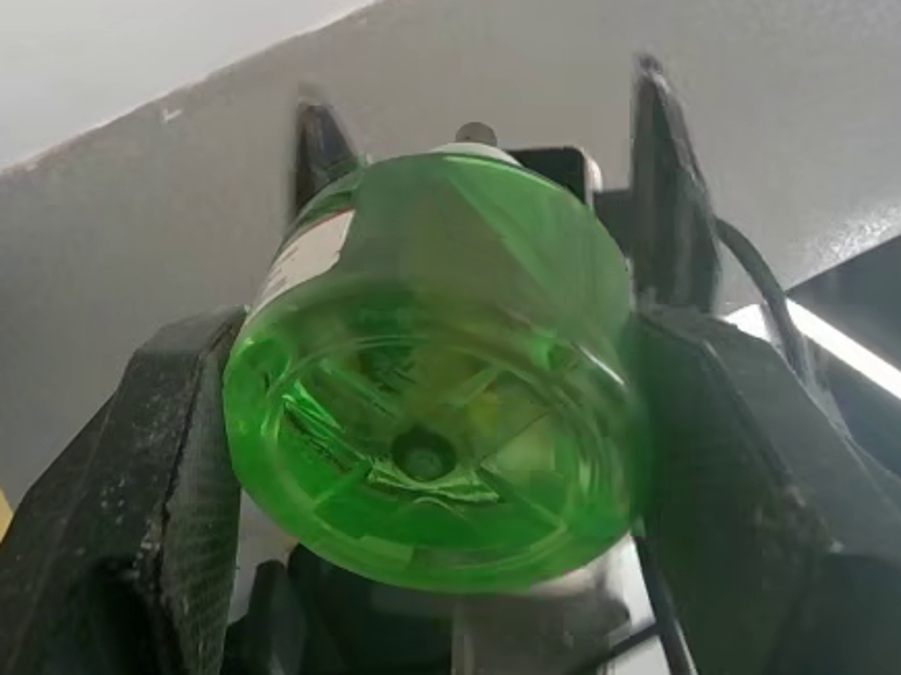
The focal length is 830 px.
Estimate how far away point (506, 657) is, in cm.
25.6
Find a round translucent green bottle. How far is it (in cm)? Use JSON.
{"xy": [436, 415], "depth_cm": 8.1}
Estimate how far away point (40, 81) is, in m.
0.531
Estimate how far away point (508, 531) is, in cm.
8.9
